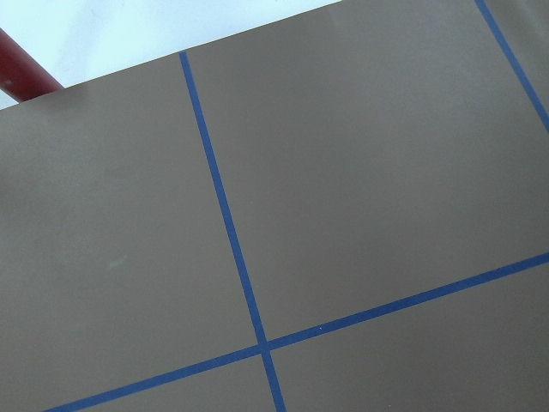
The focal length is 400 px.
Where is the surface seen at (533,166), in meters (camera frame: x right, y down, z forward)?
(0.304, -0.048, 0.467)

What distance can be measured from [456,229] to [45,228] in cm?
49.9

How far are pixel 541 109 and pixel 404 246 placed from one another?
243 mm

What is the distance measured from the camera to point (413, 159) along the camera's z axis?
1.582 ft

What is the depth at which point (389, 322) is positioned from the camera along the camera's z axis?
0.439 metres

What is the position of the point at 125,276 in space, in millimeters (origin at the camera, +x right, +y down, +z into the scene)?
(-178, 83, 476)

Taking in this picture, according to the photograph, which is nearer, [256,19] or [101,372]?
[101,372]

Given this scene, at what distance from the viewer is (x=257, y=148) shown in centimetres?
50.3

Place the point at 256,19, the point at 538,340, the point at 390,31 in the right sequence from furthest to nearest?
1. the point at 256,19
2. the point at 390,31
3. the point at 538,340

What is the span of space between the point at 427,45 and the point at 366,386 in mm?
426

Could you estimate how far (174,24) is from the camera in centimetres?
68.3

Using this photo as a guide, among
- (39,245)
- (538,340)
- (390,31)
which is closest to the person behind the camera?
(538,340)

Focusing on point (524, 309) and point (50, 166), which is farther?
point (50, 166)

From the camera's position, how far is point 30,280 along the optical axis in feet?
1.591

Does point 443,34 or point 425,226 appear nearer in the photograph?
point 425,226

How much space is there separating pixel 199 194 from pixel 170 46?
1.055 feet

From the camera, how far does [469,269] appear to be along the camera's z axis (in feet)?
1.460

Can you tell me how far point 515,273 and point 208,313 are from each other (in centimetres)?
34.7

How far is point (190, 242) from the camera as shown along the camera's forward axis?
0.480 metres

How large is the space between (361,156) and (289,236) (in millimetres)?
133

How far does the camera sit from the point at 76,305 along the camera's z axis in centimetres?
47.2

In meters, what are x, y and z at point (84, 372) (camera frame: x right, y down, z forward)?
(-0.217, 0.187, 0.453)

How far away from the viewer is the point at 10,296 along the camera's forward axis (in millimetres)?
482
